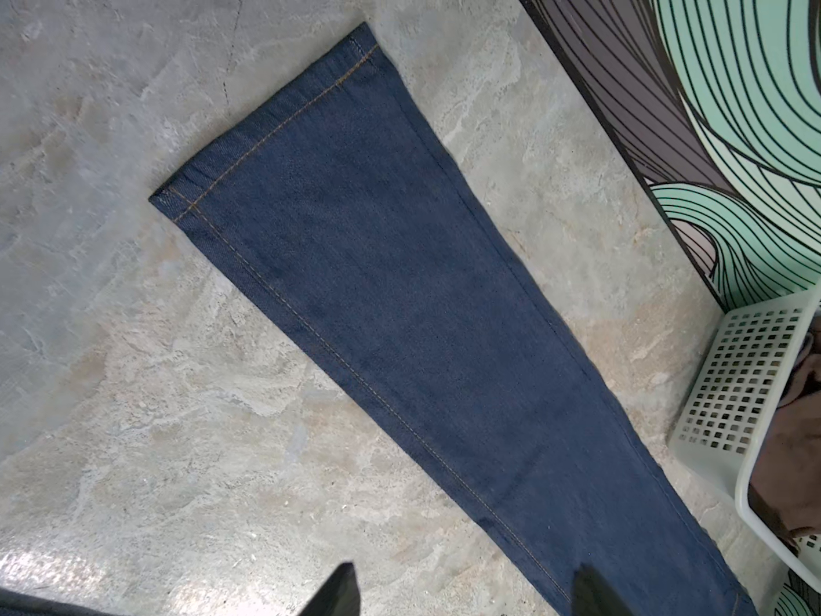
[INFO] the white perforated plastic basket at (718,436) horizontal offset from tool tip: right: 260 mm
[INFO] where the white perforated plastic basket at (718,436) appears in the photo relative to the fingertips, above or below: above
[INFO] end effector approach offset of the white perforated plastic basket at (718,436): 260 mm
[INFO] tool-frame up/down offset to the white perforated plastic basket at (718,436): down: 164 mm
